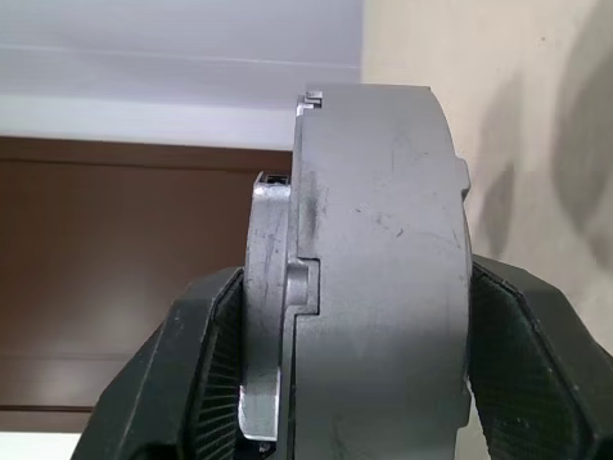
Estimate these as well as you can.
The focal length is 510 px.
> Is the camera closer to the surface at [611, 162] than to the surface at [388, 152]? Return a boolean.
False
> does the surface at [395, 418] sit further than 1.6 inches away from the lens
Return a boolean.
True
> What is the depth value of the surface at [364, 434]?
The camera is 3.3 inches from the surface at [364, 434].
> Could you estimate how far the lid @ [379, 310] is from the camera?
That's 3.2 inches.
